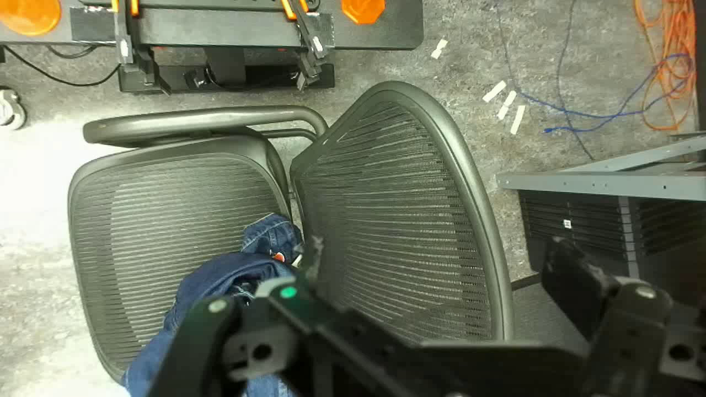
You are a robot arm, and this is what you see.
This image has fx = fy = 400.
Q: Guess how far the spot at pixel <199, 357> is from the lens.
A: 9.0 cm
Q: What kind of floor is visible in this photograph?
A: A mottled grey floor, resembling concrete.
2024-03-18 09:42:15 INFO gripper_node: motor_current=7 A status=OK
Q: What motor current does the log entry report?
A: 7 A
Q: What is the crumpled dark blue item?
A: It is a piece of fabric that appears to be a denim garment.
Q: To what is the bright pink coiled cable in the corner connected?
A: The coiled cable is orange, not pink.
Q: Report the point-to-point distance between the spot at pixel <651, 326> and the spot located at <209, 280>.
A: 73.1 cm
